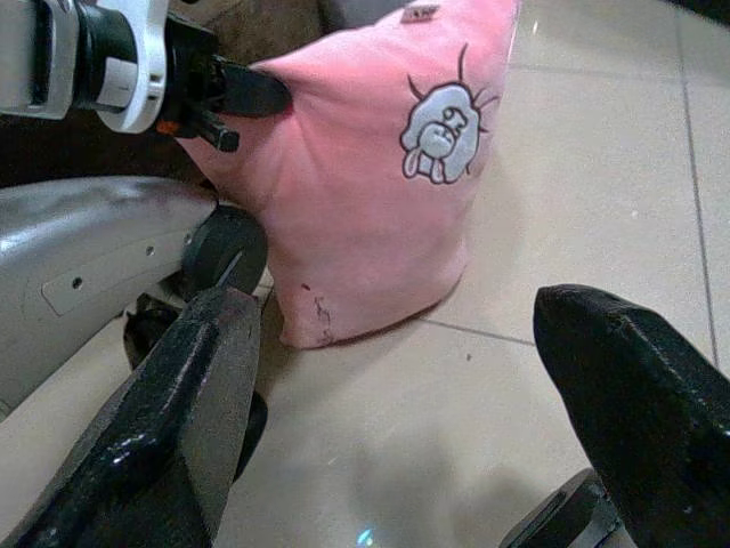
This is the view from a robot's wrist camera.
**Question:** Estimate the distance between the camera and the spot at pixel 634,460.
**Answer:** Approximately 7.1 cm.

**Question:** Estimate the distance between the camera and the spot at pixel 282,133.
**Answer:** Approximately 34.2 cm.

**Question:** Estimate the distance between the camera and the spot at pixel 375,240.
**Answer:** Approximately 42.7 cm.

